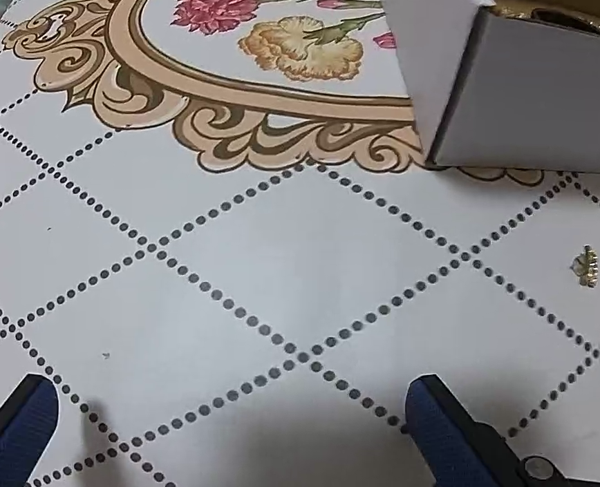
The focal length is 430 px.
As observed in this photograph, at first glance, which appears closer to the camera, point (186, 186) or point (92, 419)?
point (92, 419)

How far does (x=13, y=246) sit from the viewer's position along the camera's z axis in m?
0.142

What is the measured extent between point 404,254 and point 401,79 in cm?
7.8

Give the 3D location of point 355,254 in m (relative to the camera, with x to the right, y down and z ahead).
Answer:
(0.018, 0.004, 0.138)

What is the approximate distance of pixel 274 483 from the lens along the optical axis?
112mm

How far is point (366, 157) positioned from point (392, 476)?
108mm

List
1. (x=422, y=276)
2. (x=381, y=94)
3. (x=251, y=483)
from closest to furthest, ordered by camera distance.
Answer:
(x=251, y=483), (x=422, y=276), (x=381, y=94)

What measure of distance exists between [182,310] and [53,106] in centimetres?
12.3

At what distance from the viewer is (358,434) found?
11.7cm

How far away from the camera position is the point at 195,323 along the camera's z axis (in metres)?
0.130

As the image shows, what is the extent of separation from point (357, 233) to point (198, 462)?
0.089 meters

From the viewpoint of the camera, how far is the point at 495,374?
0.122 metres

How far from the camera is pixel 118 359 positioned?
126 millimetres

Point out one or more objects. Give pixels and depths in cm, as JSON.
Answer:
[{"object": "round table", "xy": [198, 282], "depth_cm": 13.5}]

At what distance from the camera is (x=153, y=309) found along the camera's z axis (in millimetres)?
132

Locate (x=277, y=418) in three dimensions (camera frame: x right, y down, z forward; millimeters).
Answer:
(-5, 52, 119)

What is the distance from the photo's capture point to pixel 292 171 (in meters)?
0.150

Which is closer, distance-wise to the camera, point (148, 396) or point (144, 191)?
point (148, 396)
